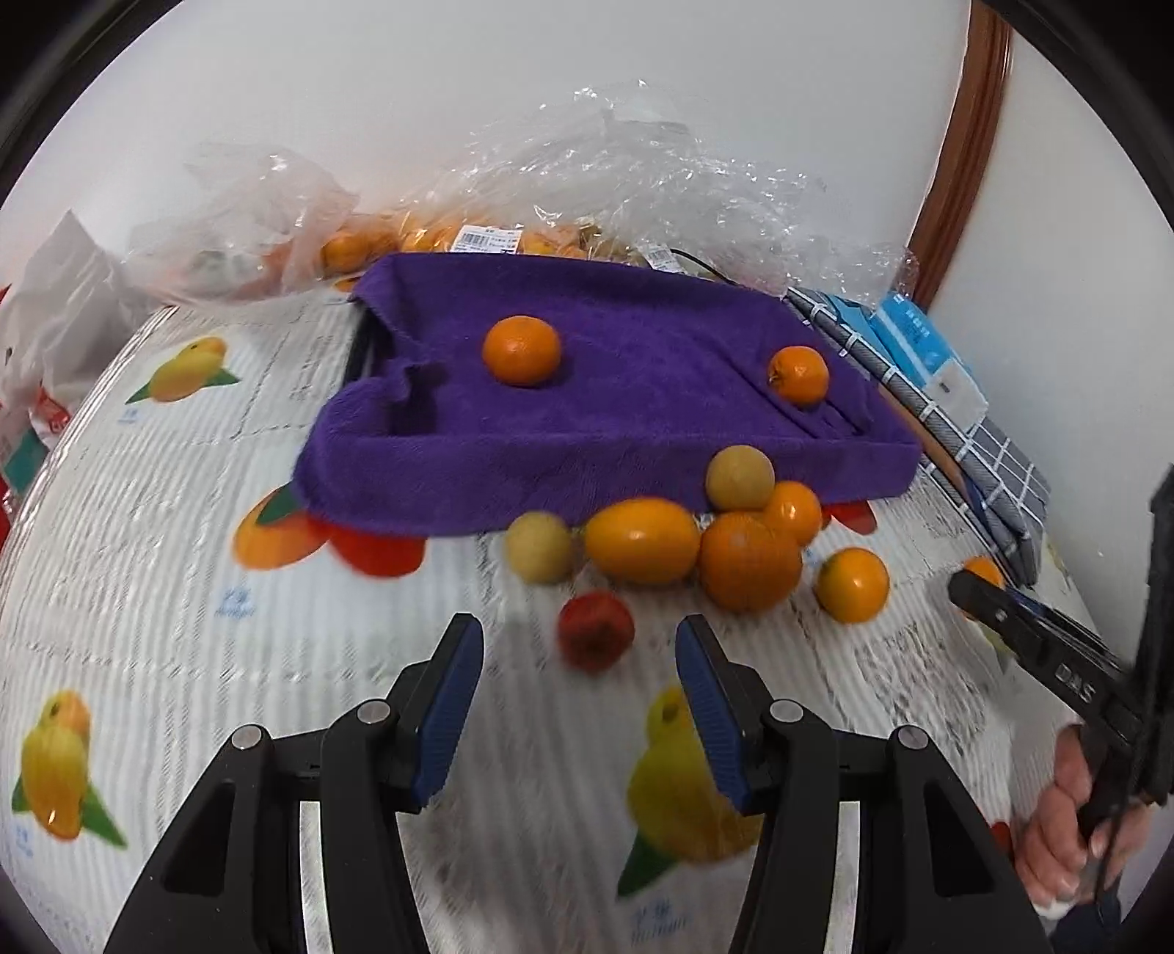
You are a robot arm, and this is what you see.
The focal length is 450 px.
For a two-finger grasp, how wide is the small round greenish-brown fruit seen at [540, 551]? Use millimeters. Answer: around 23 millimeters
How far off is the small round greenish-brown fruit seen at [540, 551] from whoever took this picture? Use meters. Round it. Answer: around 0.15 meters
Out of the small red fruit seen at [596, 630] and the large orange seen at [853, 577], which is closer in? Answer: the small red fruit
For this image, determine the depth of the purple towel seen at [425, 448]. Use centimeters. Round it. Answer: around 14 centimeters
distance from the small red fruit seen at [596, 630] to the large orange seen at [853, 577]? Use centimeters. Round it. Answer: around 11 centimeters
